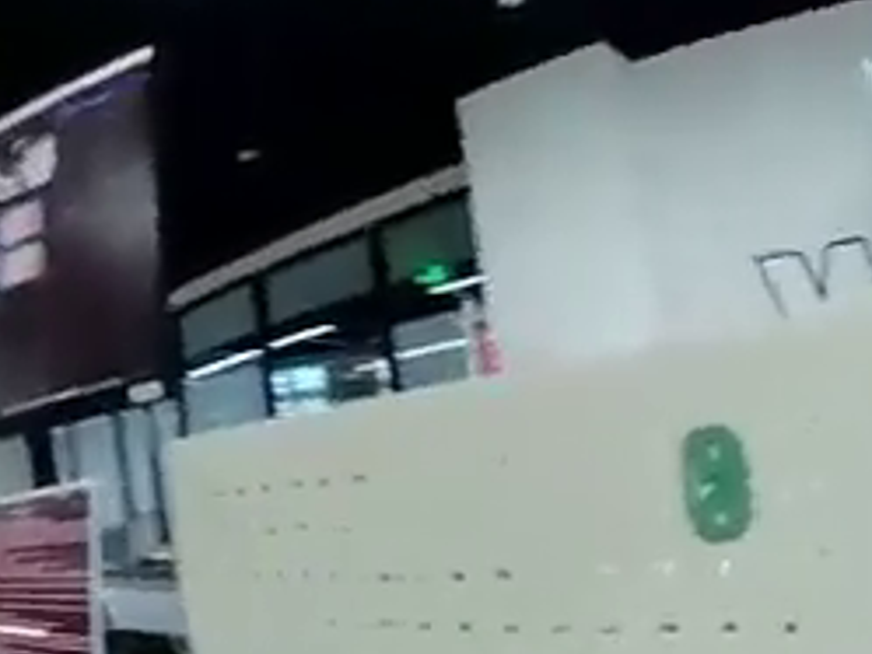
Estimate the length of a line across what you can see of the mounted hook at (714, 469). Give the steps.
Actual size ~ 4.6 cm
Edge pixels: (709, 424), (724, 542)
Apparent size = sqrt((724 - 709)**2 + (542 - 424)**2) = 119 px
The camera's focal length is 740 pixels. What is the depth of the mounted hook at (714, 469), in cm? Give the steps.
Distance = focal length * actual size / apparent size = 740 * 4.6 / 119 = 28.6 cm
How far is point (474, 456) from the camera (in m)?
0.34
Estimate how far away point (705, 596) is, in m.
0.28
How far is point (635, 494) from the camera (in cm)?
29.4
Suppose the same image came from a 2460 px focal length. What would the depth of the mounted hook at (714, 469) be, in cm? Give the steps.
Distance = focal length * actual size / apparent size = 2460 * 4.6 / 119 = 95.1 cm
